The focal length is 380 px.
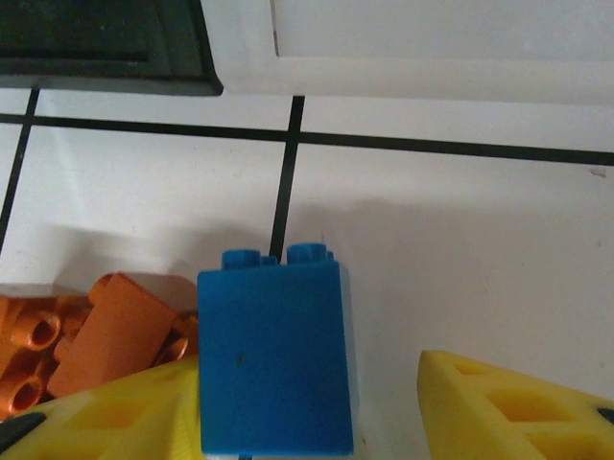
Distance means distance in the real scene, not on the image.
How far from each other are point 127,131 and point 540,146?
0.130 m

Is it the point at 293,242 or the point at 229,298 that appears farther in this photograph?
the point at 293,242

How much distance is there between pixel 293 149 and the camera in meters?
0.117

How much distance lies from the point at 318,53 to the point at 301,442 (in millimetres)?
81

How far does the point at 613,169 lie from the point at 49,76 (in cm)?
15.3

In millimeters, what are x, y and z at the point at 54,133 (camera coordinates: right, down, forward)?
(-90, -36, 134)

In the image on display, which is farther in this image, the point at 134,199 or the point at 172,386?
the point at 134,199

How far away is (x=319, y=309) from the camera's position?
0.257 feet

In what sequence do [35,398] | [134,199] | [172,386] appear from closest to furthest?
[172,386] < [35,398] < [134,199]

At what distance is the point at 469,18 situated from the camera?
73 mm

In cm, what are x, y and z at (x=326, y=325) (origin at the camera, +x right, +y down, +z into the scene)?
(0.4, 1.9, 7.8)

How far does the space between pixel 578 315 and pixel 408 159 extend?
0.061 m

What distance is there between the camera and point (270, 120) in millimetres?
120

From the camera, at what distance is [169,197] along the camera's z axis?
0.122 metres

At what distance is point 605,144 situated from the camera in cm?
10.2

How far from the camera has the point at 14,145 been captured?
0.136 meters

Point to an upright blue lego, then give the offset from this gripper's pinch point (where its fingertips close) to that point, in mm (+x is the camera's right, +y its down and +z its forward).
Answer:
(273,355), offset (-9, -9, -15)

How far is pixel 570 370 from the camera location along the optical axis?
0.096 m
